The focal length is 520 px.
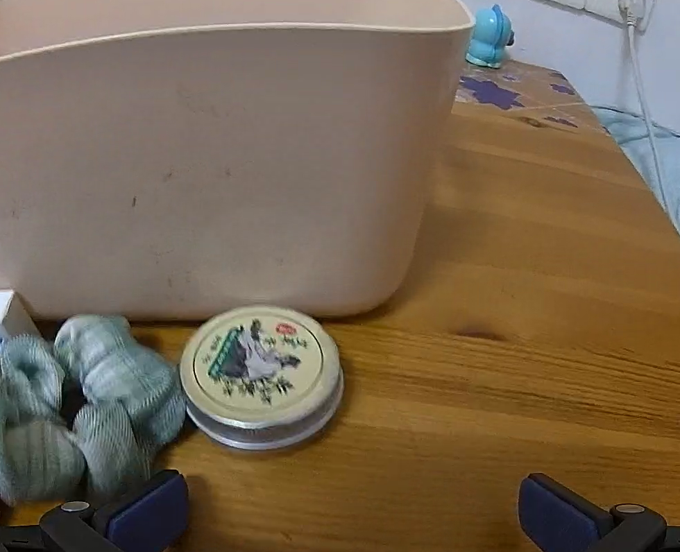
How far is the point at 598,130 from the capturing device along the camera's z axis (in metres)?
0.420

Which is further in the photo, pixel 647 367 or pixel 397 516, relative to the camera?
pixel 647 367

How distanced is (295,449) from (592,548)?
0.111 metres

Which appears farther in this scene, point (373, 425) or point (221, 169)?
point (373, 425)

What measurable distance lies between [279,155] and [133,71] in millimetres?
48

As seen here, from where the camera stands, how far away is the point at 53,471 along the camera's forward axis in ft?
0.379

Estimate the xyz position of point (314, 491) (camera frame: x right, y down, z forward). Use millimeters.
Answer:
(-8, 67, 152)

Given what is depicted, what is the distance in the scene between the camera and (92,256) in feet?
0.533

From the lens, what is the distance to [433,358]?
0.651 ft

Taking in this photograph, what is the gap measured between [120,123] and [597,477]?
192mm

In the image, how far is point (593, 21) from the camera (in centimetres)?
51.9

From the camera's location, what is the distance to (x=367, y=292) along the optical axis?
0.630 feet

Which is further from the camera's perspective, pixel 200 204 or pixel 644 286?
pixel 644 286

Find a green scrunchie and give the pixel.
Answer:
(67, 412)

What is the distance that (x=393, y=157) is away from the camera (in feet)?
0.495

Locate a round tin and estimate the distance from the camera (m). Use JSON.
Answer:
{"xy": [261, 377], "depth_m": 0.159}

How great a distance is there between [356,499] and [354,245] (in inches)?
3.24

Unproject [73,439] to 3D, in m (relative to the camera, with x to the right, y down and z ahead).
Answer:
(-0.077, 0.044, 0.128)

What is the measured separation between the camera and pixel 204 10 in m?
0.284
